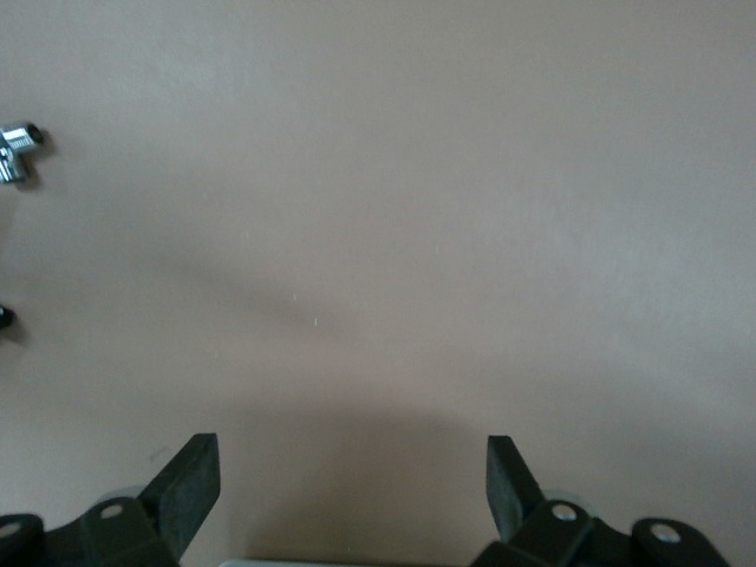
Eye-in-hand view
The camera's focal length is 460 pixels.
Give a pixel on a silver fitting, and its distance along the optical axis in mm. <18, 155>, 335 mm
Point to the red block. This photo doesn't show any red block.
